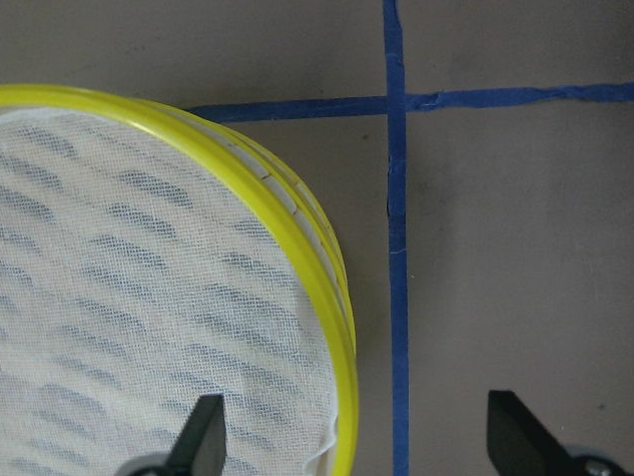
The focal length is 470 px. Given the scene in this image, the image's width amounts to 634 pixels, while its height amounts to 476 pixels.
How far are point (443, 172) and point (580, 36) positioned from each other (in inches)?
4.01

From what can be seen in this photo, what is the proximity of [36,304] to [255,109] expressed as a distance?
0.480 ft

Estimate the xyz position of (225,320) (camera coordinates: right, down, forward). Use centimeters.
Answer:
(-3.7, 3.4, 19.1)

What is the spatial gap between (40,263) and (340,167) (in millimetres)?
156

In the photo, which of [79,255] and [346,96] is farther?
[346,96]

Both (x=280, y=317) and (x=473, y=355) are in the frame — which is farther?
(x=473, y=355)

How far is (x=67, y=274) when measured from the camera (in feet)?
0.633

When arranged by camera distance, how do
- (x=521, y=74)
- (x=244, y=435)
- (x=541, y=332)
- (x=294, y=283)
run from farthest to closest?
(x=541, y=332)
(x=521, y=74)
(x=244, y=435)
(x=294, y=283)

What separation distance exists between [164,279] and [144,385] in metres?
0.049

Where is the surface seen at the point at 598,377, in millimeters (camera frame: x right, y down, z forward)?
(172, 85, 282)

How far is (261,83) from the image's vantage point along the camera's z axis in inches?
10.25

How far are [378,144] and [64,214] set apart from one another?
162 mm

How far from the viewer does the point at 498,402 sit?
13.8 centimetres

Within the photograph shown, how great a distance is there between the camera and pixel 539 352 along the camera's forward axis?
0.922 ft

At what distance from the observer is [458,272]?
0.900 feet

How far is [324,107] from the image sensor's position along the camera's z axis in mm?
261

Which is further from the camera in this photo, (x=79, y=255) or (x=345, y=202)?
(x=345, y=202)

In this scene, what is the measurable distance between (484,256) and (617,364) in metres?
0.108

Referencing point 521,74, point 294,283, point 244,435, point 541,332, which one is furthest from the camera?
point 541,332

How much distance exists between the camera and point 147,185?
7.12 inches

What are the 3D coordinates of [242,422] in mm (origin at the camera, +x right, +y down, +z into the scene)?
(-32, 79, 199)

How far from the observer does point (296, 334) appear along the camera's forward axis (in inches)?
7.19

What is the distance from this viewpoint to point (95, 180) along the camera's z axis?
0.599 feet
